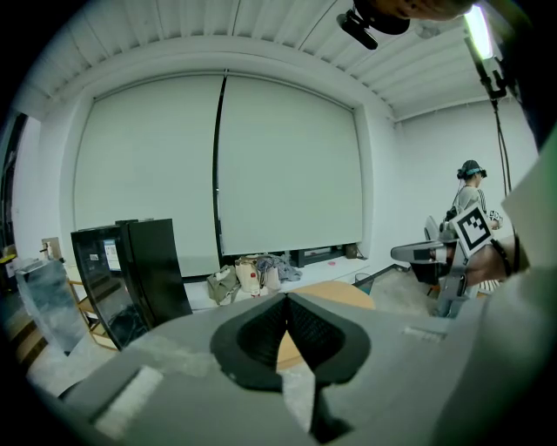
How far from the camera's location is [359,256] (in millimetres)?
1681

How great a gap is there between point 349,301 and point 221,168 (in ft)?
4.790

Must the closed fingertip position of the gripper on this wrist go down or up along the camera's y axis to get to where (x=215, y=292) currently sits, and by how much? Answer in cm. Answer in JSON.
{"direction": "down", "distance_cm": 46.6}

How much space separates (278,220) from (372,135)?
1702 millimetres

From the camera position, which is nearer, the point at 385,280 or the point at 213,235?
the point at 213,235

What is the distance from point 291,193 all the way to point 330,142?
0.825m

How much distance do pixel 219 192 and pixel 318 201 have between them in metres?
1.010

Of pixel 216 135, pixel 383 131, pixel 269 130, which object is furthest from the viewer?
pixel 383 131

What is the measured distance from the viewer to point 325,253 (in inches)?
68.94

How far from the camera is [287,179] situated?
125.8cm

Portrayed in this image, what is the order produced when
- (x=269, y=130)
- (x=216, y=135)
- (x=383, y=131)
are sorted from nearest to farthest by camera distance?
(x=216, y=135) → (x=269, y=130) → (x=383, y=131)

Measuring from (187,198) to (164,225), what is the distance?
0.511 meters

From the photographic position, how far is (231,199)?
1.120 metres

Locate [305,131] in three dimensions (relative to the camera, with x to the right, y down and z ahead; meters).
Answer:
(0.247, -1.023, 1.246)

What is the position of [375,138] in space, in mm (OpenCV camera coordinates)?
(1274, -1188, 1380)

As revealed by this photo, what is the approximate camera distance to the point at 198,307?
868 millimetres

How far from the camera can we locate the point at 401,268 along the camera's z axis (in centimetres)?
180.3

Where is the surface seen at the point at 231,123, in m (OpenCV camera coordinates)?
(-0.482, -0.962, 1.003)

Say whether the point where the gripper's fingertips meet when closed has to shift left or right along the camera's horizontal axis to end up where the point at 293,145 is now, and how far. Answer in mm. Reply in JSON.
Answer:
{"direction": "right", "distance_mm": 109}

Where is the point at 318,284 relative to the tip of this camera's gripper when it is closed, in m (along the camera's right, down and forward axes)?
(0.291, 0.430, 0.893)

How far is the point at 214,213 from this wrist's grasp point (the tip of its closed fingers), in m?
1.129

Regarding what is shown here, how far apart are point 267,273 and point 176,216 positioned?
911mm

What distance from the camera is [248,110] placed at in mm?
1028

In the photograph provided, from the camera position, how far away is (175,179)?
886 millimetres

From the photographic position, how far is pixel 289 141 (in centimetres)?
120.8

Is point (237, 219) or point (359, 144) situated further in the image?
point (359, 144)
